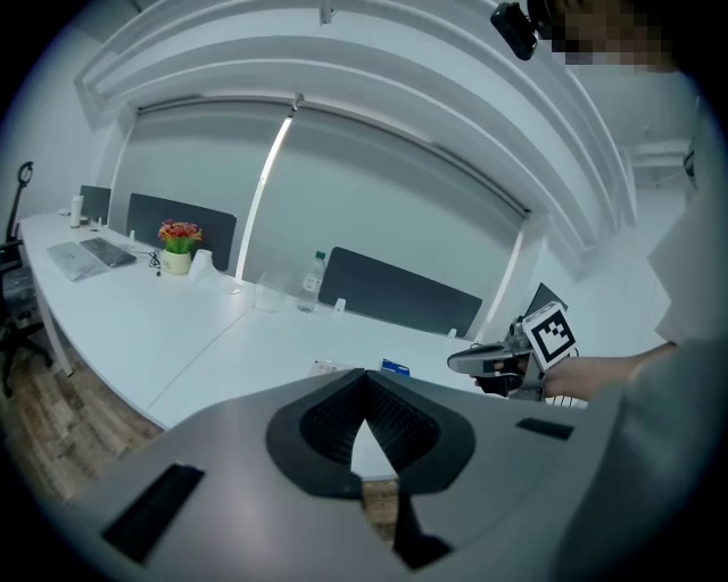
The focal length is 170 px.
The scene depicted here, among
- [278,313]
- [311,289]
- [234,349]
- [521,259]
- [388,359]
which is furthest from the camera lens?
[521,259]

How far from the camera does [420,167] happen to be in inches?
33.46

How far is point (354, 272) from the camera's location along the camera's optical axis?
671mm

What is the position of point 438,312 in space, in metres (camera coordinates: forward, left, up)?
(0.778, -0.362, -0.121)

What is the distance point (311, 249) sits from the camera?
908mm

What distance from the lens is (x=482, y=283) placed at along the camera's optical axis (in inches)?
42.87

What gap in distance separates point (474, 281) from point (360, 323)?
914 mm

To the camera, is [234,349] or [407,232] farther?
[407,232]

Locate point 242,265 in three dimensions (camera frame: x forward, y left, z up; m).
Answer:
(0.882, 0.701, 0.126)

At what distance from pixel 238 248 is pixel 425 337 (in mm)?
1113

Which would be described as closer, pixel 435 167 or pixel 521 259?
pixel 435 167

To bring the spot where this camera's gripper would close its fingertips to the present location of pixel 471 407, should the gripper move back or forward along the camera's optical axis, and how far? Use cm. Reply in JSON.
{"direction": "back", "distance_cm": 5.9}

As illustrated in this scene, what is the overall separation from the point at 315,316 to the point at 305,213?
1.920 feet

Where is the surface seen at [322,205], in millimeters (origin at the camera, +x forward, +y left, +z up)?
(855, 216, 438)

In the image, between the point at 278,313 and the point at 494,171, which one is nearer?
the point at 278,313

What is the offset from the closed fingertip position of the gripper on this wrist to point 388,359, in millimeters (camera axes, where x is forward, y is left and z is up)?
(348, -64, -152)

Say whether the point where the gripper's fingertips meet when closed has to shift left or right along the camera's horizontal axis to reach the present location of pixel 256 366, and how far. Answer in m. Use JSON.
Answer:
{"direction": "left", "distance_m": 0.220}

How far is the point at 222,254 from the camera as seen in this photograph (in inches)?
22.52

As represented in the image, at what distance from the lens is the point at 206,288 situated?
0.465 meters

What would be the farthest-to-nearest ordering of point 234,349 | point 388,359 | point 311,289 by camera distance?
point 311,289
point 388,359
point 234,349

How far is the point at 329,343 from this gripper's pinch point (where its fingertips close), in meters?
0.383

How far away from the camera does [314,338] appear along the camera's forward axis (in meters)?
0.464

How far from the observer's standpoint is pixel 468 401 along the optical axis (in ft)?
0.182

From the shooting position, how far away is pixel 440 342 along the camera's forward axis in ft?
2.406

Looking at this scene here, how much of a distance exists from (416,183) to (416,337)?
2.724ft

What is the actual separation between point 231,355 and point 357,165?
99.1 cm

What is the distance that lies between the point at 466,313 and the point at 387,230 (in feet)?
2.032
